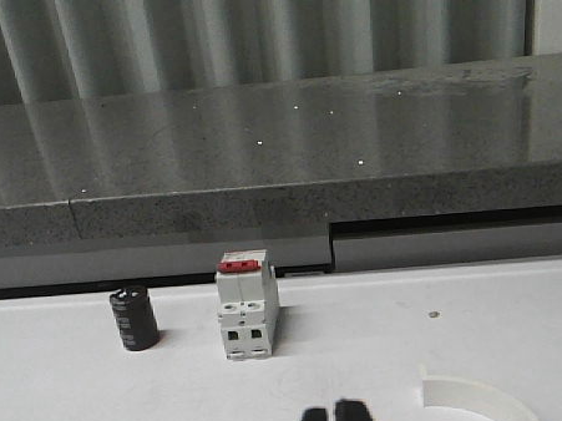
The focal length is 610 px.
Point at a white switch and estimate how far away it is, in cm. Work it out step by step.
Position in the image: (246, 307)
Edge pixels: (244, 250), (251, 357)
Size in the image = √((251 − 244)² + (357 − 250)²) = 107 px
Real size ≈ 8.3 cm
Depth = focal length × real size / size in the image = 610 × 8.3 / 107 = 47.3 cm
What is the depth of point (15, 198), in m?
0.569
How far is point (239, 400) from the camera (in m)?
0.430
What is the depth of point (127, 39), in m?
1.007
